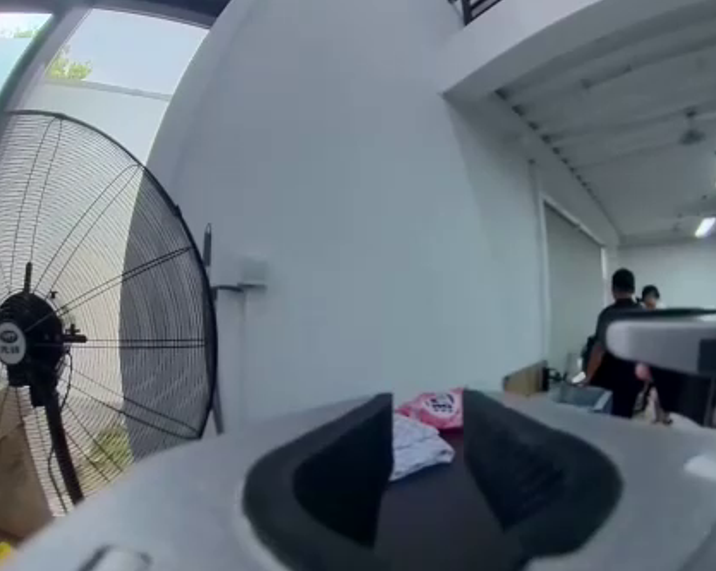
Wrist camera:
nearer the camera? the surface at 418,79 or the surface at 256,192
The surface at 256,192 is closer to the camera.
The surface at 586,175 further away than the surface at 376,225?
yes
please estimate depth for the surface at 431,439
Around 1.7 ft.
